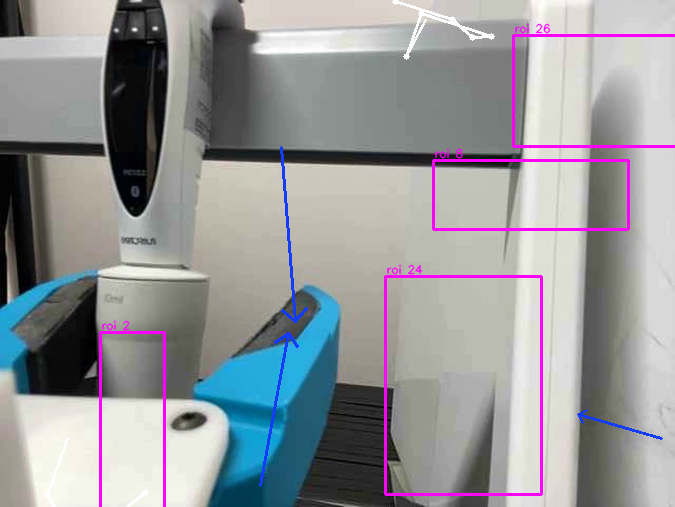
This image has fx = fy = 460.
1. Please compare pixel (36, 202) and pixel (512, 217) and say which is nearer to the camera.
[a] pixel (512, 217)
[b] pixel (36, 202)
a
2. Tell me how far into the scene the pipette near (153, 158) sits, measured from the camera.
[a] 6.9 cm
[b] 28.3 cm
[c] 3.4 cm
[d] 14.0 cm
d
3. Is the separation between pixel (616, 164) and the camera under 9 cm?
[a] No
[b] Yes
a
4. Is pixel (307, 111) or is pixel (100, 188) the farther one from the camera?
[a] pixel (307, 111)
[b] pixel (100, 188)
b
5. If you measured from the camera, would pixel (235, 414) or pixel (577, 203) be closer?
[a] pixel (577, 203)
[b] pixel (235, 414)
b
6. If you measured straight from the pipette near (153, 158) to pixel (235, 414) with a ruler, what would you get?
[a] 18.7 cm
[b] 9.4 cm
b
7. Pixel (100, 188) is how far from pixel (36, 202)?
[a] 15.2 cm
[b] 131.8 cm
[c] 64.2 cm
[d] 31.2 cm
a
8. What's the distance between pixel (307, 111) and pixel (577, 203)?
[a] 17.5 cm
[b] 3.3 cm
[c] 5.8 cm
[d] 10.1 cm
d
